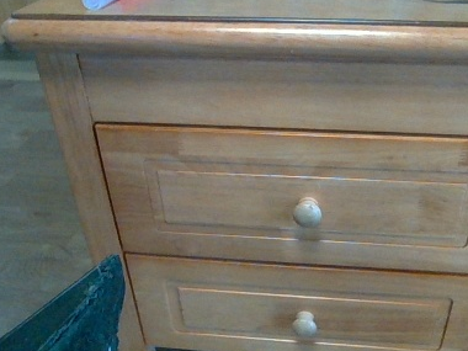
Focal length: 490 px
[INFO] end effector approach offset of the dresser @ (301, 41) (centimeters): 26.6
[INFO] gap fingertips the top drawer @ (319, 195) (centimeters): 33.3
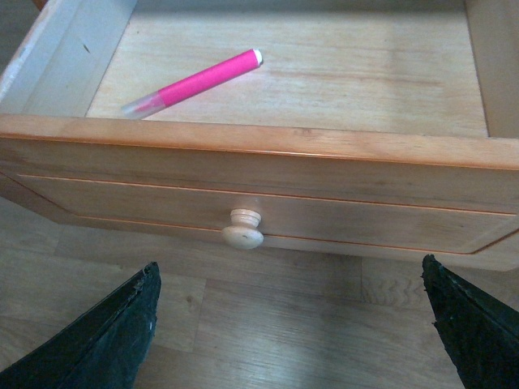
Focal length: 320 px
[INFO] end effector approach offset of the marker @ (195, 83) (centimeters): 21.8
